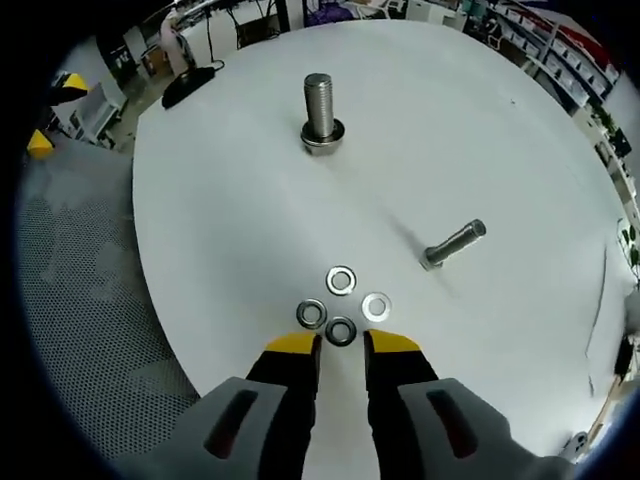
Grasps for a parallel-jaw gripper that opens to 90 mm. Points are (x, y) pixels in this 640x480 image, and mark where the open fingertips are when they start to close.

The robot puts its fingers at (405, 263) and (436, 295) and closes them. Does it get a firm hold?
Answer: No

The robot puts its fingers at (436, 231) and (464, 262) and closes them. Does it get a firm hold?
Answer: Yes

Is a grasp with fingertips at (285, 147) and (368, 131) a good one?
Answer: No

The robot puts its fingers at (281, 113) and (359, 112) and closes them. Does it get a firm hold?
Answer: Yes

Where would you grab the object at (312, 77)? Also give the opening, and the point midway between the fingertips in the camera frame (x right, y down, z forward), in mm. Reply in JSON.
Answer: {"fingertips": [[297, 131], [340, 96]], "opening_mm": 53, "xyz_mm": [-10, -94, 136]}

